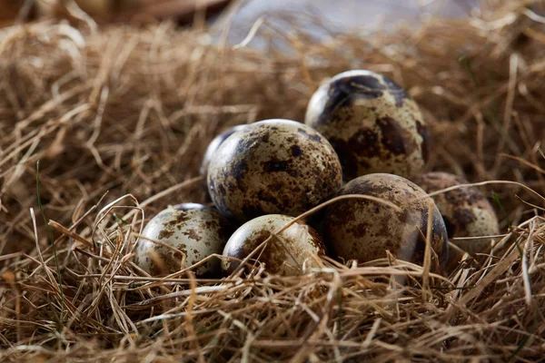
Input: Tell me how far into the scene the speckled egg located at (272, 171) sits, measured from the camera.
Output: I'd say 0.215 metres.
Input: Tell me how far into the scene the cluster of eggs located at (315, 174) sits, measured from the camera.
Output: I'd say 0.216 metres.
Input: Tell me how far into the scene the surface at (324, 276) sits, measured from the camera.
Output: I'd say 0.196 metres.
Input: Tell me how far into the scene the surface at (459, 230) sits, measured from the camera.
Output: I'd say 0.236 metres.
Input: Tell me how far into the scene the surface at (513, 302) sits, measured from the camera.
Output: I'd say 0.196 metres.
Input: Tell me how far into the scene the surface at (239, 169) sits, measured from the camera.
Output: I'd say 0.217 metres.
